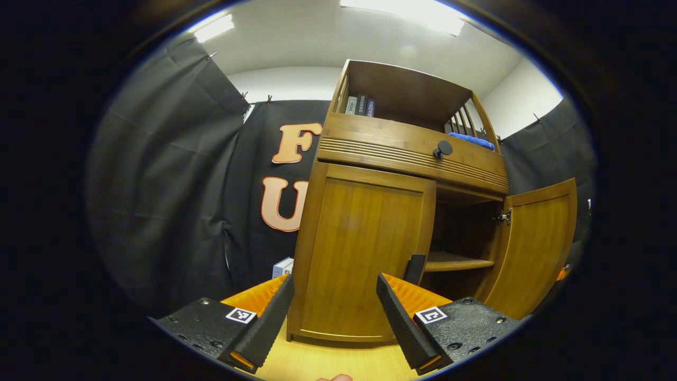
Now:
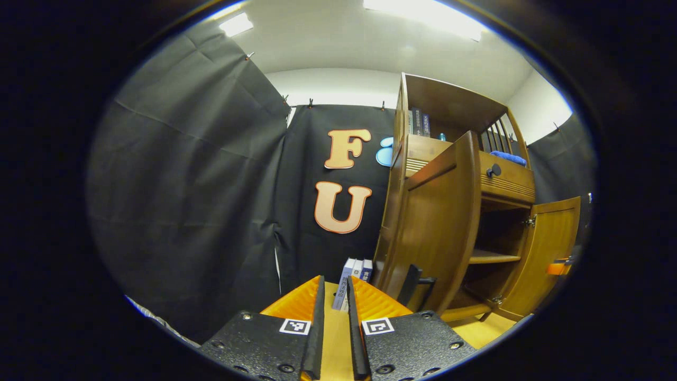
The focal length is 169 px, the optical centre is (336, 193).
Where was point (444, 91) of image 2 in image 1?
[397, 76]
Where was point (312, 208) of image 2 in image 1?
[259, 204]
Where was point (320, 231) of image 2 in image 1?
[266, 229]
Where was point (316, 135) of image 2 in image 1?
[268, 130]
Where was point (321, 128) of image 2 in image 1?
[274, 123]
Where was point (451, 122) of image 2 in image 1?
[406, 111]
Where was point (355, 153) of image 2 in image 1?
[304, 147]
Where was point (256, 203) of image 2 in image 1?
[204, 198]
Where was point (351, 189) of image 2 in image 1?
[296, 184]
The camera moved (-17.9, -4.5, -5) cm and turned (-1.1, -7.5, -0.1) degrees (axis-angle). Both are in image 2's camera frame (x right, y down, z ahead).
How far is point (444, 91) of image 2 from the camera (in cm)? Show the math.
Same point in image 1: (397, 76)
Lens distortion: too large to triangulate
Depth ~ 54.3 cm
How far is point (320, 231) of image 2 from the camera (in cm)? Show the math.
Same point in image 1: (266, 229)
Lens distortion: too large to triangulate
Depth ~ 100.4 cm
